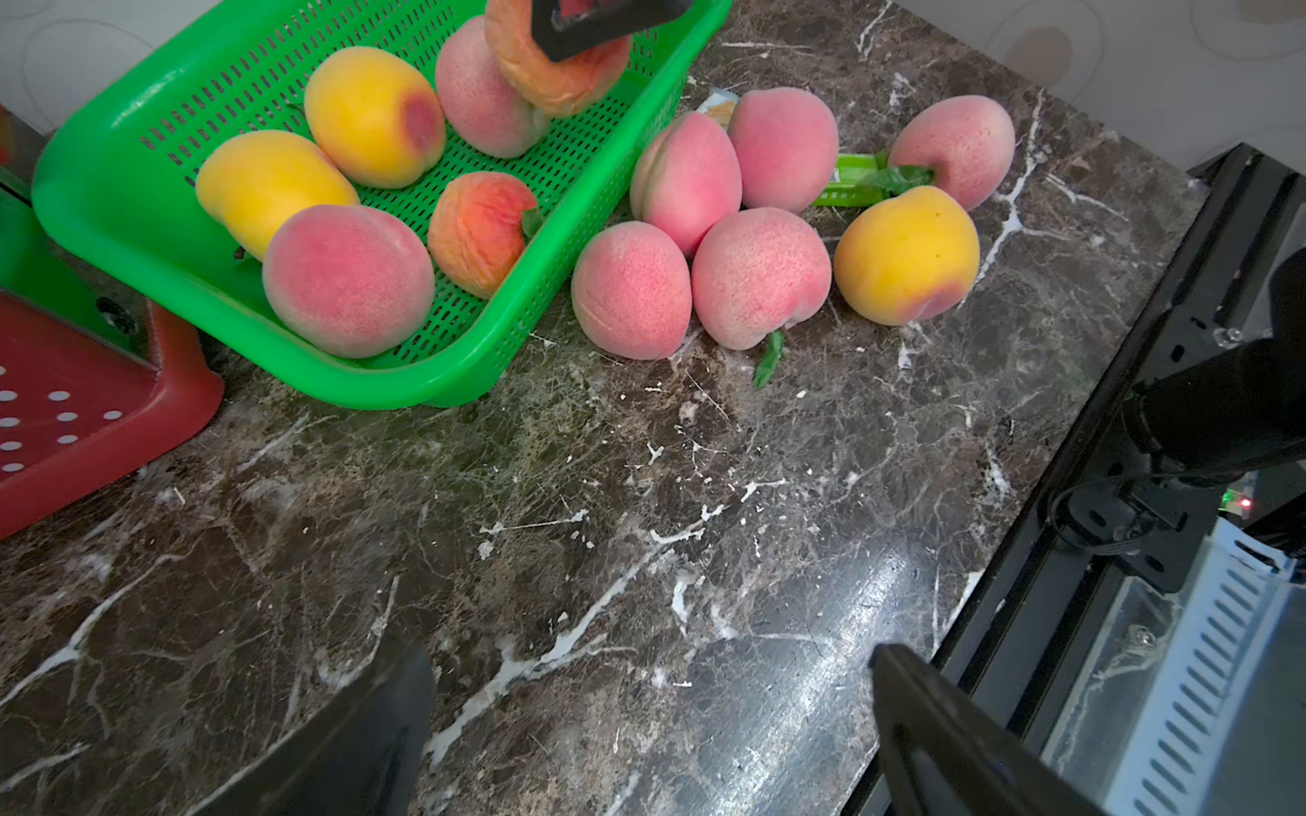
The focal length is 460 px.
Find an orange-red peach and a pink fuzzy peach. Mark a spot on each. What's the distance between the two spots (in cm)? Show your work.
Orange-red peach: pixel (473, 239), depth ≈ 26.7 cm
Pink fuzzy peach: pixel (764, 259), depth ≈ 26.1 cm
Difference across the image ≈ 16.8 cm
Depth difference = 26.7 − 26.1 = 0.6 cm
Straight-line distance = √(difference across the image² + depth difference²) = √(16.8² + 0.6²) = 16.8 cm
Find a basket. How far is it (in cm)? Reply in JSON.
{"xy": [220, 83], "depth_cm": 27.9}
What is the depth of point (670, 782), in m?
0.230
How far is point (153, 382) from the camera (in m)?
0.250
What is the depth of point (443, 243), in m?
0.273
